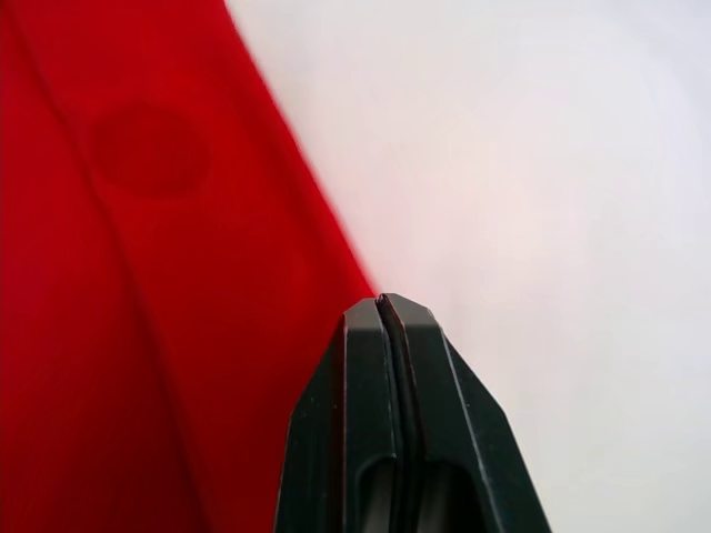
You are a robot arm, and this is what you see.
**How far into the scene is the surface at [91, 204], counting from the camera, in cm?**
12.1 centimeters

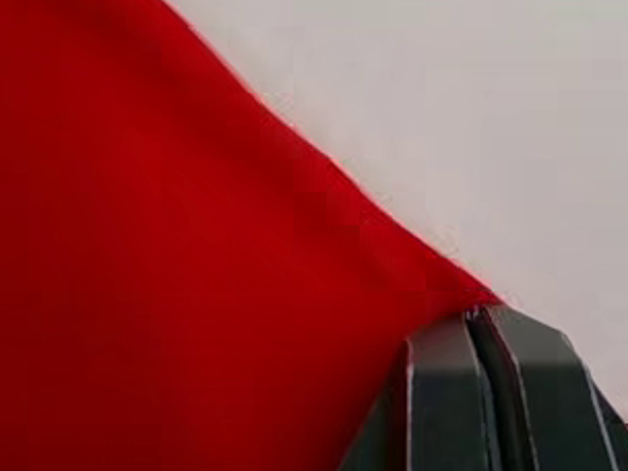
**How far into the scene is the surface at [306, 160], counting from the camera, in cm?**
10.0 centimeters

